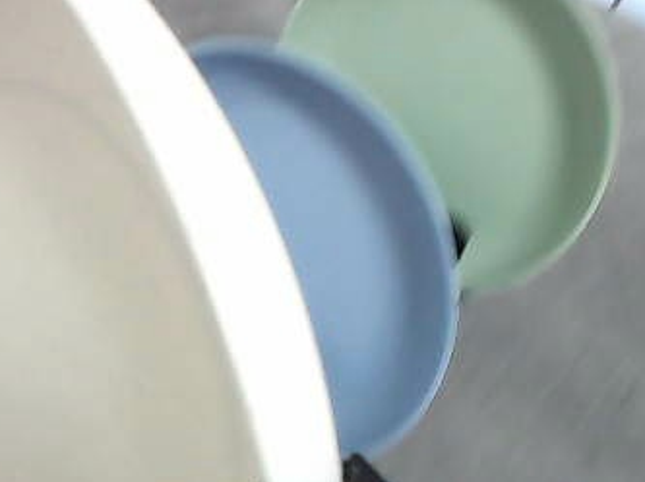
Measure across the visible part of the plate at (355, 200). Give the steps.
Actual size ≈ 16.1 cm
Edge pixels: (287, 50), (424, 411)
Size in the image = √((424 - 287)² + (411 - 50)²) = 386 px
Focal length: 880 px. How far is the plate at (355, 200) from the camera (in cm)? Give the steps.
Distance = focal length × actual size / size in the image = 880 × 16.1 / 386 = 36.7 cm
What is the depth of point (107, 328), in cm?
16.0
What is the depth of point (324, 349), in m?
0.410
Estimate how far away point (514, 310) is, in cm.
54.8
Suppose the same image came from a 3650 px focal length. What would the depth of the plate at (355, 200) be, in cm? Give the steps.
Distance = focal length × actual size / size in the image = 3650 × 16.1 / 386 = 152.2 cm
